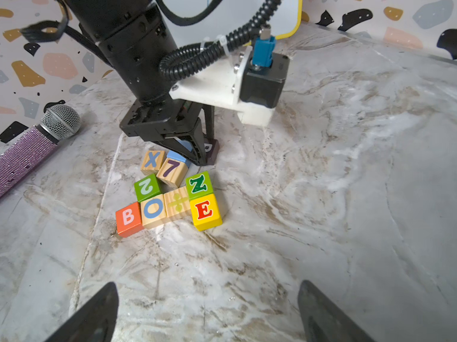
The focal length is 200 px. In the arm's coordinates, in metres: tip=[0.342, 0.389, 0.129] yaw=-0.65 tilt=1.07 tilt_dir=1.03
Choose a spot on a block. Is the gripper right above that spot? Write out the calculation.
Block: at (205, 213)
Spot straight below the gripper: (233, 307)
Error right in the picture ≈ -0.022 m
Error up in the picture ≈ 0.079 m
Picture right, in the arm's axes = (cos(yaw), sin(yaw)) = (cos(-0.65), sin(-0.65)) = (0.796, -0.605)
Picture up, in the arm's axes = (-sin(yaw), cos(yaw)) = (0.605, 0.796)
Move = error right · picture right + error up · picture up = -0.022 · (0.796, -0.605) + 0.079 · (0.605, 0.796) = (0.030, 0.076) m
New position = tip + move = (0.342, 0.389) + (0.030, 0.076) = (0.372, 0.465) m
Distance to move = √(0.030² + 0.076²) = 0.082 m
Lined up (within 0.02 m)? 0.082 ≥ 0.02, so no
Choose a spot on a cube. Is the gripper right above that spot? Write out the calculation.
Cube: at (153, 211)
Spot straight below the gripper: (233, 307)
Error right in the picture ≈ -0.084 m
Error up in the picture ≈ 0.087 m
Picture right, in the arm's axes = (cos(yaw), sin(yaw)) = (cos(-0.65), sin(-0.65)) = (0.796, -0.605)
Picture up, in the arm's axes = (-sin(yaw), cos(yaw)) = (0.605, 0.796)
Move = error right · picture right + error up · picture up = -0.084 · (0.796, -0.605) + 0.087 · (0.605, 0.796) = (-0.014, 0.120) m
New position = tip + move = (0.342, 0.389) + (-0.014, 0.120) = (0.328, 0.509) m
Distance to move = √((-0.014)² + 0.120²) = 0.121 m
Lined up (within 0.02 m)? 0.121 ≥ 0.02, so no
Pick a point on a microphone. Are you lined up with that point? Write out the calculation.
Microphone: at (22, 157)
Spot straight below the gripper: (233, 307)
Error right in the picture ≈ -0.309 m
Error up in the picture ≈ 0.183 m
Picture right, in the arm's axes = (cos(yaw), sin(yaw)) = (cos(-0.65), sin(-0.65)) = (0.796, -0.605)
Picture up, in the arm's axes = (-sin(yaw), cos(yaw)) = (0.605, 0.796)
Move = error right · picture right + error up · picture up = -0.309 · (0.796, -0.605) + 0.183 · (0.605, 0.796) = (-0.135, 0.333) m
New position = tip + move = (0.342, 0.389) + (-0.135, 0.333) = (0.207, 0.722) m
Distance to move = √((-0.135)² + 0.333²) = 0.359 m
Lined up (within 0.02 m)? 0.359 ≥ 0.02, so no
